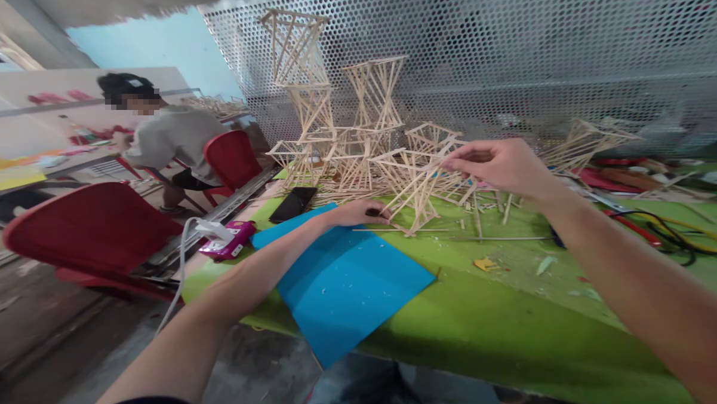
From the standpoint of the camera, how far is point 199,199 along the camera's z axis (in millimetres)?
2026

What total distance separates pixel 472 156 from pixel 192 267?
0.555m

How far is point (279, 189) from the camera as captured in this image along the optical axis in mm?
558

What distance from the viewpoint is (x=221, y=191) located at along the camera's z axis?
4.593ft

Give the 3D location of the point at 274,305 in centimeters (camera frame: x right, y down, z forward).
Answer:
(-13.1, 21.3, 28.8)

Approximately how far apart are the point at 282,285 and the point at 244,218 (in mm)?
257

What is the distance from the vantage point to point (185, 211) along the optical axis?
5.870ft

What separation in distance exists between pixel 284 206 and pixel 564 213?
3.021 feet

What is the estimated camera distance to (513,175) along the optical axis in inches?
9.31

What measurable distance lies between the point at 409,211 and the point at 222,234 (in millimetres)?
387

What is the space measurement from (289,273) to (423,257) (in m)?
0.237

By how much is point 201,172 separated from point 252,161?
1.572ft

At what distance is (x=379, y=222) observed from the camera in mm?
402

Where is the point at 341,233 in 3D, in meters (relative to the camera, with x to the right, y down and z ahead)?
(-0.035, 0.088, 0.393)

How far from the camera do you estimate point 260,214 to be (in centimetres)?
46.1

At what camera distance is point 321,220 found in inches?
14.00

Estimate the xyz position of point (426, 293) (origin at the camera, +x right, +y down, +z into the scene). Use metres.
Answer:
(0.101, 0.180, 0.287)

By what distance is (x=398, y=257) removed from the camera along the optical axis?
340 mm
